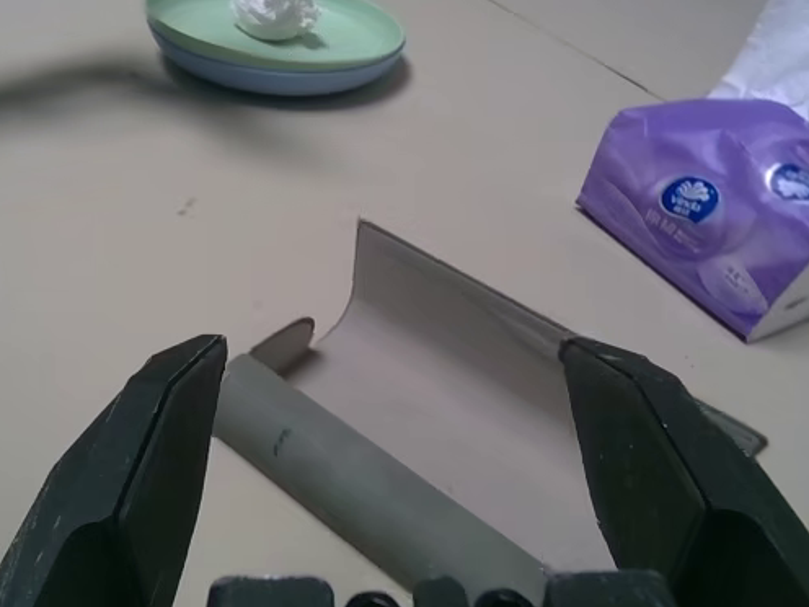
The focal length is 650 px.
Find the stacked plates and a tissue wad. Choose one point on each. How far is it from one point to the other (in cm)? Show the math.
Stacked plates: pixel (274, 41), depth ≈ 47.4 cm
Tissue wad: pixel (271, 8), depth ≈ 45.3 cm
Offset across the image ≈ 1.5 cm
Depth offset = 47.4 - 45.3 = 2.1 cm
Distance = √(offset across the image² + depth offset²) = √(1.5² + 2.1²) = 2.6 cm
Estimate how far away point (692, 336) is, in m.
0.295
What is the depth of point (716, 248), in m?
0.293
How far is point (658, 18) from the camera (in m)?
0.669
